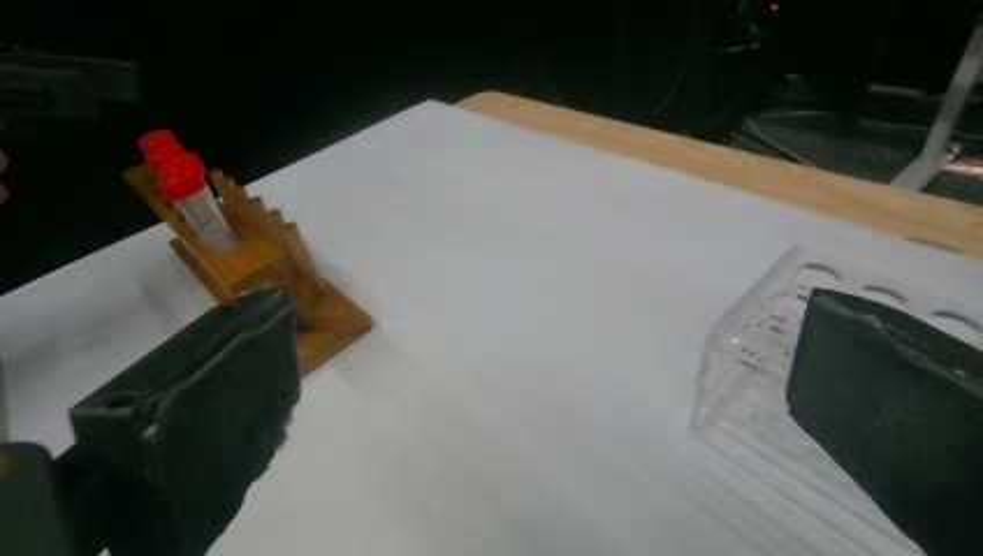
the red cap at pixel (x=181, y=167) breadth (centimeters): 2.4
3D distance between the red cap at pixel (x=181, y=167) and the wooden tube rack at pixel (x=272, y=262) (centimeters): 7.1
